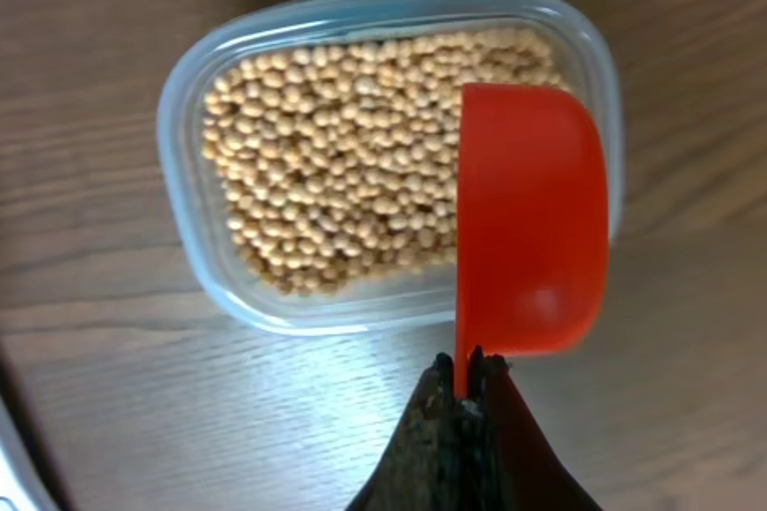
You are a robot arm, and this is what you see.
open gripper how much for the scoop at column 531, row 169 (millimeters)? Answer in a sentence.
It measures about 29 mm.
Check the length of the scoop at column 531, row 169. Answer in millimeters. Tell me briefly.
54 mm.
